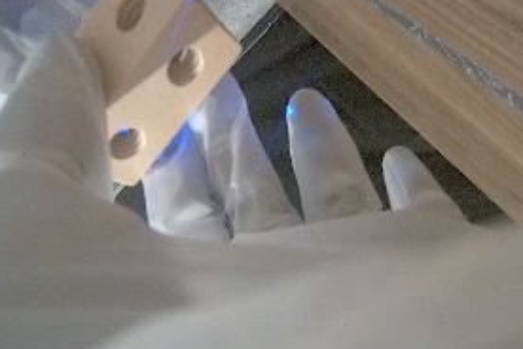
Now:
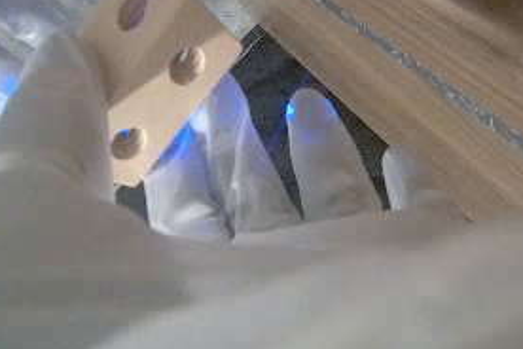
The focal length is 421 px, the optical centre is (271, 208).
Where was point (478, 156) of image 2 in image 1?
[497, 131]
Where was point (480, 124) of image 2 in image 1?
[498, 98]
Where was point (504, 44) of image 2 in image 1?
out of view
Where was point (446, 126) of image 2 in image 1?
[465, 101]
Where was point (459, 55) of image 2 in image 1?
[478, 29]
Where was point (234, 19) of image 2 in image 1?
out of view
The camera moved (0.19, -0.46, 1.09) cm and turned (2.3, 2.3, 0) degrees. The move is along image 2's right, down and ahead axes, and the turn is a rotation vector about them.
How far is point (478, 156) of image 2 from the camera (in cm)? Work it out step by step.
Same point in image 1: (497, 131)
Lens distortion: small, but non-square pixels can throw off triangulation
Depth by eye ≈ 33.3 cm
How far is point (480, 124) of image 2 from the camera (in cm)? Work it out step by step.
Same point in image 1: (498, 98)
Lens distortion: small, but non-square pixels can throw off triangulation
Depth by eye ≈ 28.6 cm
